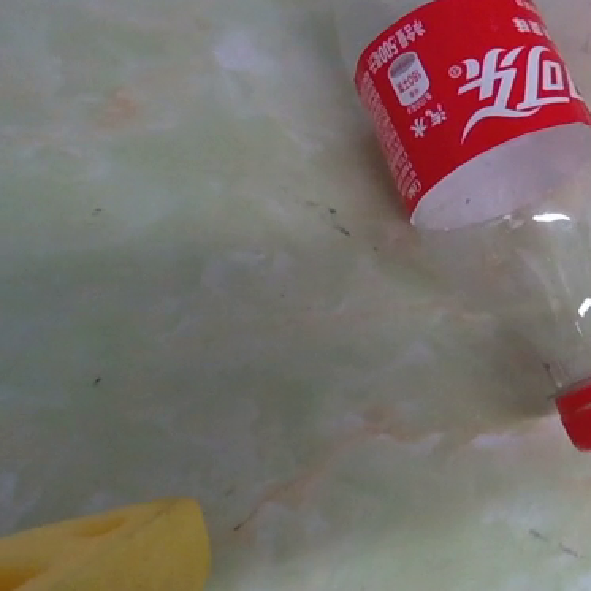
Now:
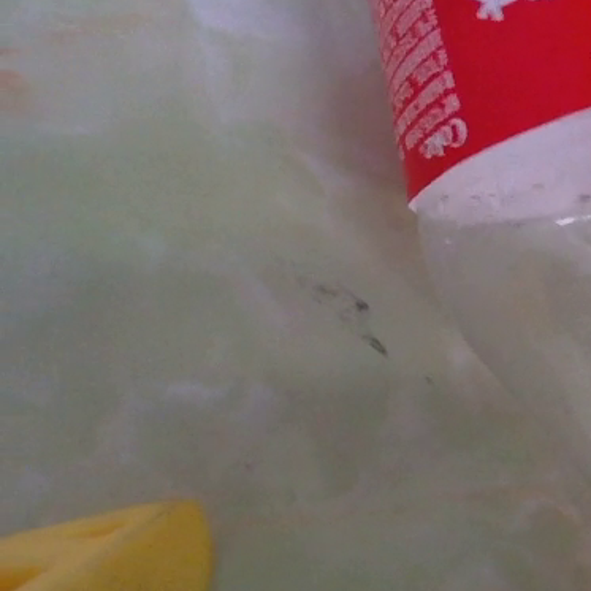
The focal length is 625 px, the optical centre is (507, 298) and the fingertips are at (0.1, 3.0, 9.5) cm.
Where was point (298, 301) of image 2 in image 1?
[296, 209]
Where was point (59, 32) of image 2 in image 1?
[146, 76]
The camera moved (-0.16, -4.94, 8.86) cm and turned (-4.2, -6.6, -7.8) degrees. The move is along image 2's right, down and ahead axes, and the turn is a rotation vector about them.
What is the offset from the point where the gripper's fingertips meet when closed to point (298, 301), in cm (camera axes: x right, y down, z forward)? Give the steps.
Same point in image 1: (296, 209)
Lens distortion: small
Corrected for the turn = (296, 209) rotated by (4.2, 6.6, 7.8) degrees = (388, 142)
Shift in y = 142 − 301 = -159 px
Pixels from centre = 142 − 298 = -156 px
Depth = (focal length × move down − pixels from centre × move ahead) ÷ shift = (625 × (-4.94) − (-156) × 8.86) ÷ (-159) = (-3087.5 − (-1382.16)) ÷ (-159) = -1705.34 ÷ (-159) = 10.7 cm
Right of the camera = (x − centre x) × depth ÷ focal length = (298 − 507) × 10.7 ÷ 625 = -3.6 cm
Down from the camera = (y − centre y) × depth ÷ focal length = (301 − 298) × 10.7 ÷ 625 = 0.1 cm
From the fingertips = (right, down, depth) − fingertips = (-3.6, 0.1, 10.7) − (0.1, 3.0, 9.5) = (-3.7, -2.9, 1.2) cm
Is that point where the fingertips would close? no
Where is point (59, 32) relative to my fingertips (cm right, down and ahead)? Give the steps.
Same point in image 1: (146, 76)
Lens distortion: small
Corrected for the turn = (146, 76) rotated by (4.2, 6.6, 7.8) degrees = (262, -5)
Shift in x = 262 − 59 = 203 px
Pixels from centre = 262 − 507 = -245 px
Depth = (focal length × move right − pixels from centre × move ahead) ÷ shift = (625 × (-0.16) − (-245) × 8.86) ÷ 203 = (-100 − (-2170.7)) ÷ 203 = 2070.7 ÷ 203 = 10.2 cm
Right of the camera = (x − centre x) × depth ÷ focal length = (59 − 507) × 10.2 ÷ 625 = -7.3 cm
Down from the camera = (y − centre y) × depth ÷ focal length = (32 − 298) × 10.2 ÷ 625 = -4.3 cm
From the fingertips = (right, down, depth) − fingertips = (-7.3, -4.3, 10.2) − (0.1, 3.0, 9.5) = (-7.4, -7.3, 0.7) cm
Is that point where the fingertips would close? no
